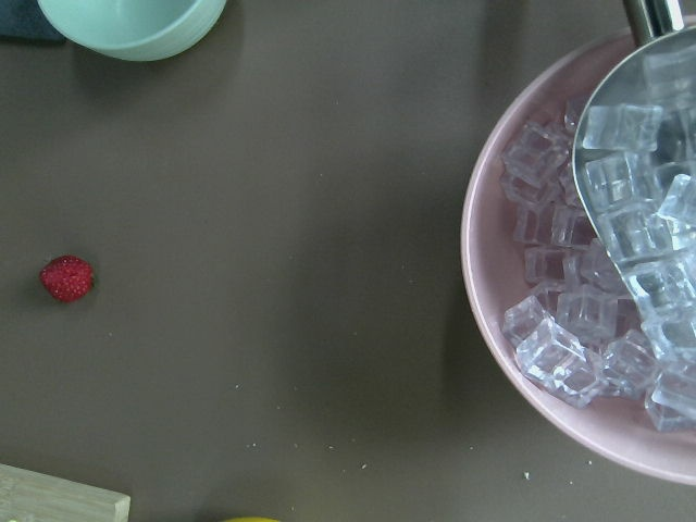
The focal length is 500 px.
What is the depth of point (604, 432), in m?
0.23
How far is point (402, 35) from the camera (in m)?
0.34
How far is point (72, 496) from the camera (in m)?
0.34
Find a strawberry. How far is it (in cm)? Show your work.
Position in the image: (66, 276)
Endpoints: (51, 260), (85, 294)
Size in pixels = sqrt((85 - 51)**2 + (294 - 260)**2) = 48 px
Real size ~ 3.2 cm
Depth = focal length * real size / size in pixels = 500 * 3.2 / 48 = 33.3 cm
